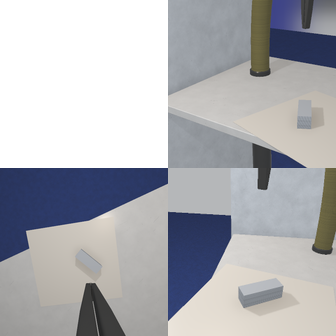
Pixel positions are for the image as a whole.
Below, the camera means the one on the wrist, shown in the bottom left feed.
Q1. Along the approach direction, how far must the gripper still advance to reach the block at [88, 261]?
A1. The block at [88, 261]: 24.9 centimetres.

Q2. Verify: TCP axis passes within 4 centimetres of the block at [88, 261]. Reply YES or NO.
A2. YES

